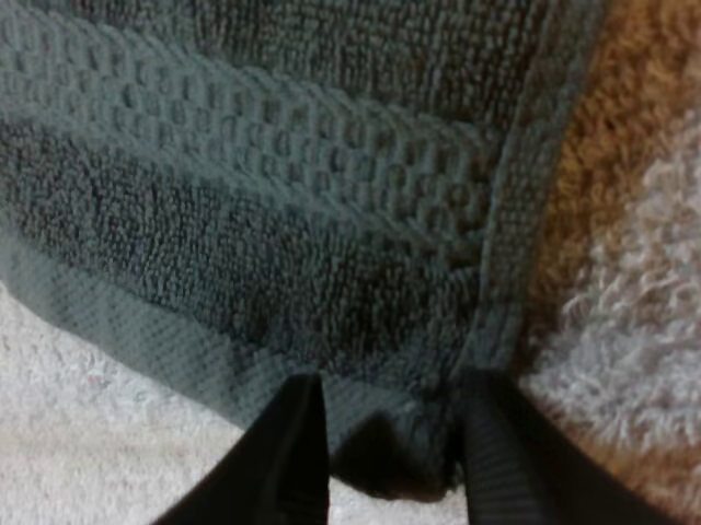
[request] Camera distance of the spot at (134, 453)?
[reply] 0.185 metres
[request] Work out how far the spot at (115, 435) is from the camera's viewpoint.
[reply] 0.187 metres
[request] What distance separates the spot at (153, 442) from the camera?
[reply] 0.181 metres
